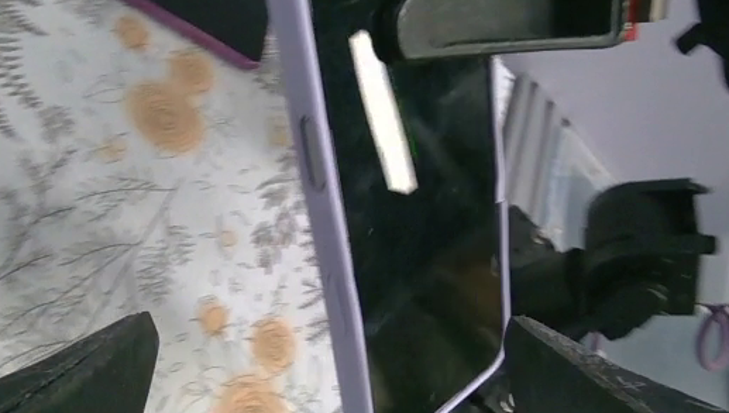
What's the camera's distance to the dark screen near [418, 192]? Depth: 17.2 centimetres.
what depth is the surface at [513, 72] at 68.4 centimetres, roughly.
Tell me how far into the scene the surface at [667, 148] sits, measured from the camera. Depth: 71.3 centimetres.
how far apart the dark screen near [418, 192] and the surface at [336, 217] Around 3.1 centimetres.
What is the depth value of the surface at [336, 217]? Roughly 15.2 centimetres from the viewpoint.
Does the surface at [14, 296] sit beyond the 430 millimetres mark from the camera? Nope
